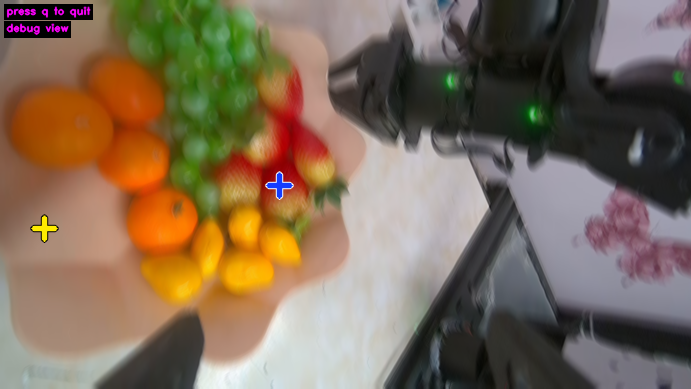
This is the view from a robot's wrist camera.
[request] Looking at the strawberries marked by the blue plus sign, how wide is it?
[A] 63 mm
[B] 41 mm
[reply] [B]
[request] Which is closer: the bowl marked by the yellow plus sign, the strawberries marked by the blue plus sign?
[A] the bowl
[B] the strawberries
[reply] [A]
